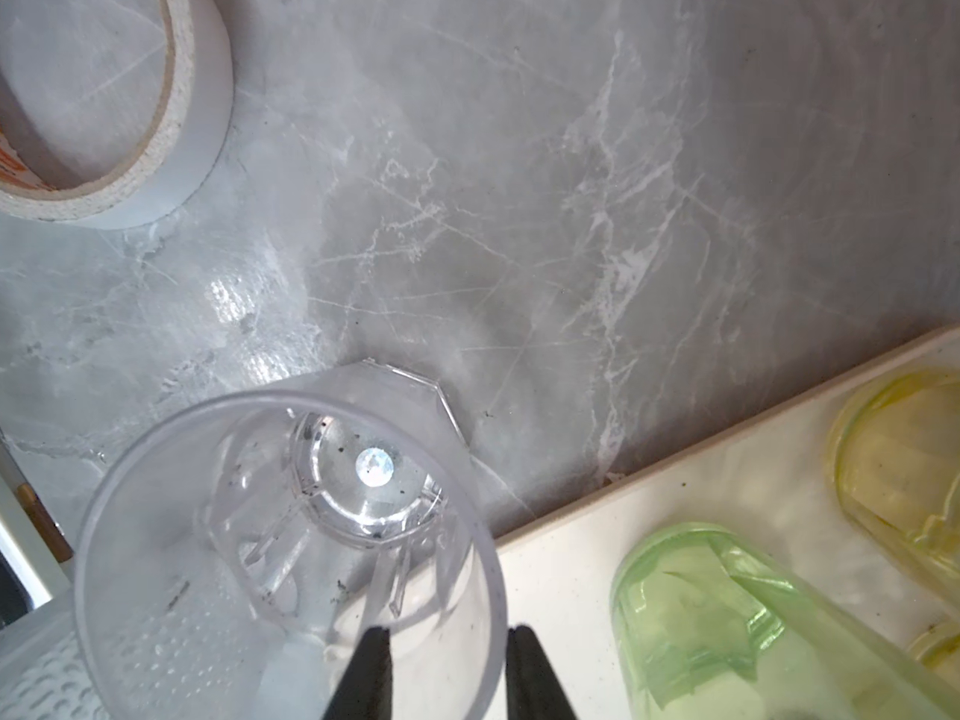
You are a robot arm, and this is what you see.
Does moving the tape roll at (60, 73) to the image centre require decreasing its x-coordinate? no
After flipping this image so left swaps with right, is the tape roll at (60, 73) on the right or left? right
